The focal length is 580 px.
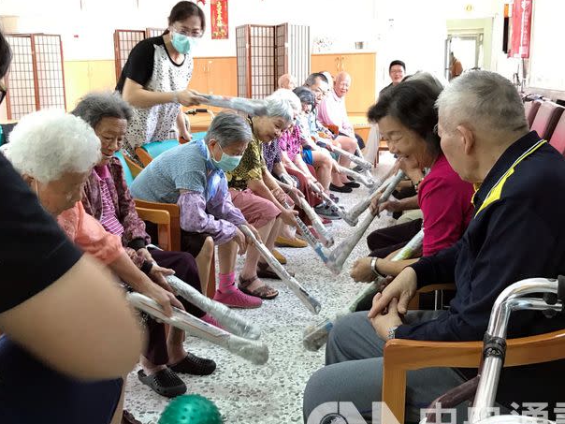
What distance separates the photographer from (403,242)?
2.68 metres

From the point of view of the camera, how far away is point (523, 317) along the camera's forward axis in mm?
1197

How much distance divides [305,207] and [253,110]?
89 centimetres

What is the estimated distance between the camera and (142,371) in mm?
2334

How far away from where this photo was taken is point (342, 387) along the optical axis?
4.48ft

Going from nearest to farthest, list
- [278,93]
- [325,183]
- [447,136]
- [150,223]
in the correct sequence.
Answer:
[447,136] < [150,223] < [278,93] < [325,183]

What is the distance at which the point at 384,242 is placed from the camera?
278 cm

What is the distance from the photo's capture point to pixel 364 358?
1.62 meters

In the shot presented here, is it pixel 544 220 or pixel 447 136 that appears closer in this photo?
pixel 544 220

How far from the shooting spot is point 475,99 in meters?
1.39

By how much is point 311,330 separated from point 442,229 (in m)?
0.76

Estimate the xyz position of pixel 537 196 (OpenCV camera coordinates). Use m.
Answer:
(0.51, -0.03, 1.19)

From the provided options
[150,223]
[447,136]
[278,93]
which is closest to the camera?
[447,136]

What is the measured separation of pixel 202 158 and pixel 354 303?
111 cm

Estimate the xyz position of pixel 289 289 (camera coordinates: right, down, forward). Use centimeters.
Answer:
(4, 44, 334)

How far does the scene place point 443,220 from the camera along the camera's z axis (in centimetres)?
186

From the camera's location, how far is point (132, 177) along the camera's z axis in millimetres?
3231

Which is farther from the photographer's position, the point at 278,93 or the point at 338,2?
the point at 338,2

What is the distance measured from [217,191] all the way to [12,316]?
88.7 inches

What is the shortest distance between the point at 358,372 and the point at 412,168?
3.00 ft

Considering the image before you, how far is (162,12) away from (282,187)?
27.4 feet

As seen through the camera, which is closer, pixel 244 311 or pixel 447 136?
pixel 447 136

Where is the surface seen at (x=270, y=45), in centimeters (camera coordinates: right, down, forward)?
(-19, -263, 923)
